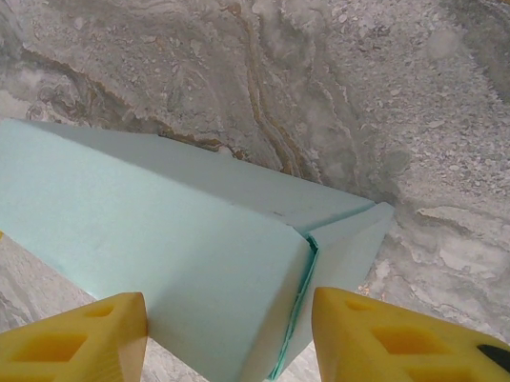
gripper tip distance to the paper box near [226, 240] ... 0.7 inches.
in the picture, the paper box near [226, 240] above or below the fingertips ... Above.
